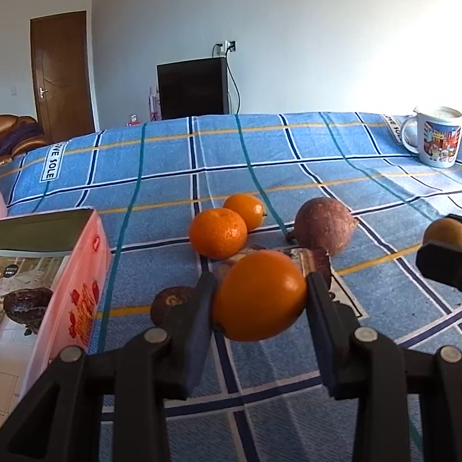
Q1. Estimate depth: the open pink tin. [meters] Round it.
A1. 0.16

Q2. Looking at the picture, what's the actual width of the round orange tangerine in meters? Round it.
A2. 0.04

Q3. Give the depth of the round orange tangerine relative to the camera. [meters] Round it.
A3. 0.10

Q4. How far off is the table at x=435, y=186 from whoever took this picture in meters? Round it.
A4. 0.36

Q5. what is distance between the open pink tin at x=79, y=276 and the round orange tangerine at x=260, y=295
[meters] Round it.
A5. 0.13

